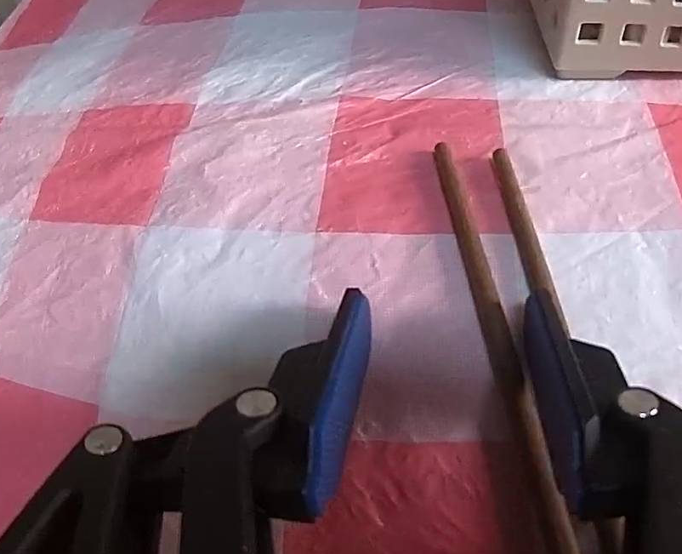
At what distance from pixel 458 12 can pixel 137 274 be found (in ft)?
0.542

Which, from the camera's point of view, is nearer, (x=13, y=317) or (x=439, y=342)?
(x=439, y=342)

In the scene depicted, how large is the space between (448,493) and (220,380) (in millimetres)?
63

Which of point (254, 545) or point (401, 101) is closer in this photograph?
point (254, 545)

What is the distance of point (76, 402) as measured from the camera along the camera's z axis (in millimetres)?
137

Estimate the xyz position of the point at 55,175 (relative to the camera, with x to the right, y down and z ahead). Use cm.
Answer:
(-11.4, -3.3, 18.3)

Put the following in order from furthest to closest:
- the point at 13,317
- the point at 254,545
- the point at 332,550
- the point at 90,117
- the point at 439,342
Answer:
the point at 90,117
the point at 13,317
the point at 439,342
the point at 332,550
the point at 254,545

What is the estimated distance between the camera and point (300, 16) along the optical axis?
0.692 ft

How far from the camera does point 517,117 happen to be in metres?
0.165

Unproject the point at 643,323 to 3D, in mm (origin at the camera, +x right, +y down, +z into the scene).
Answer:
(79, 15, 124)

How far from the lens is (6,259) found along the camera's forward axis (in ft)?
0.545

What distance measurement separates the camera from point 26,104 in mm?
211

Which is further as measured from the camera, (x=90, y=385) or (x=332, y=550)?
(x=90, y=385)

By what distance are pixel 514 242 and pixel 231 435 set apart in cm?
9.8

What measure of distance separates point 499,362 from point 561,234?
4.4cm

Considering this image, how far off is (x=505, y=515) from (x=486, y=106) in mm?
131

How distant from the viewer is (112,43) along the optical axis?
0.734 feet

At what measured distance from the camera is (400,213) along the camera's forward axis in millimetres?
153

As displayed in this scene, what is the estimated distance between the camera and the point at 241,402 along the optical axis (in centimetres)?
8.2

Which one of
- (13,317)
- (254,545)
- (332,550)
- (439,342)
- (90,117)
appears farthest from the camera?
(90,117)

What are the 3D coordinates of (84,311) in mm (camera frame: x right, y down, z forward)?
(-81, 14, 151)

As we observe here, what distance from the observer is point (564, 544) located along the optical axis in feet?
0.334

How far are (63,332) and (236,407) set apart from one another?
0.321ft
